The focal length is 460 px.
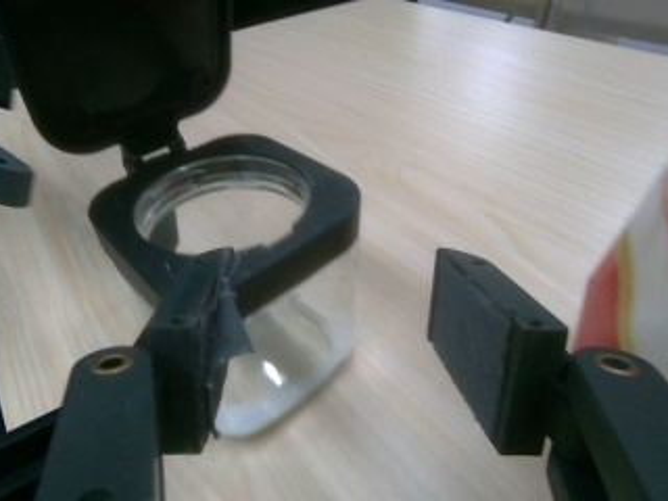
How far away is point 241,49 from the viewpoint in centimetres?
51.0

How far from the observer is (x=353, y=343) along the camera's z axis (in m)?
0.203

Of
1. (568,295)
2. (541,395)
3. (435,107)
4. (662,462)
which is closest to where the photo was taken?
(662,462)

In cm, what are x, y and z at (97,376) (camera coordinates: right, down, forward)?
(-3.3, 1.8, 6.0)

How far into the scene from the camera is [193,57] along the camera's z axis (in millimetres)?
156

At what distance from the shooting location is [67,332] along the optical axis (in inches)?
8.12

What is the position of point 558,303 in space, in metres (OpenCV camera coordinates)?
(0.104, 0.025, 0.223)

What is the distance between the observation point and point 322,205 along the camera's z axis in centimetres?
13.7

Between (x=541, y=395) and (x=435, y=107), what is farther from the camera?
(x=435, y=107)

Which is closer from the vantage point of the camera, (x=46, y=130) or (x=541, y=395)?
(x=541, y=395)

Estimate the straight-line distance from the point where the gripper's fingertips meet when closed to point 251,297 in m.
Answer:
0.020

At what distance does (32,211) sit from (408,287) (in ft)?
0.796

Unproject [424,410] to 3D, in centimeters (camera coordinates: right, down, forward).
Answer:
(3.5, 6.2, 18.0)

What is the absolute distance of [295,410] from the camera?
17.9cm

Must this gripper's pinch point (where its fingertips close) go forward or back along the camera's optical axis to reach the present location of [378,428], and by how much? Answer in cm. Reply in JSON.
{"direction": "forward", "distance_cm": 6.1}

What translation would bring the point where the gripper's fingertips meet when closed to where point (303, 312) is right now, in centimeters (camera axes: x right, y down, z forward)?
(-1.3, 2.3, 10.2)

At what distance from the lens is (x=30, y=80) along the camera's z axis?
5.05 inches

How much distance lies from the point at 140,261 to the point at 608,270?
0.478ft

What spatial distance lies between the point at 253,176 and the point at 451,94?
0.975 feet

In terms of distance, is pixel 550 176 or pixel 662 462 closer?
pixel 662 462

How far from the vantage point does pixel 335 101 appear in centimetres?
40.0

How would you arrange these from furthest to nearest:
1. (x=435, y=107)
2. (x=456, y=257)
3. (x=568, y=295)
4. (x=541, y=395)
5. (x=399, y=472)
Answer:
(x=435, y=107) > (x=568, y=295) > (x=399, y=472) > (x=456, y=257) > (x=541, y=395)

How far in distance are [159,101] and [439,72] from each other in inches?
13.79

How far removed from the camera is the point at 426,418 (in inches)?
6.96

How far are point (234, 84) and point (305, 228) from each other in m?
0.351

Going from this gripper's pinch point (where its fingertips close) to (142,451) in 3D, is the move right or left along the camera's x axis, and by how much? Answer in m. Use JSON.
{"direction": "left", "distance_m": 0.019}

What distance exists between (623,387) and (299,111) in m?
0.354
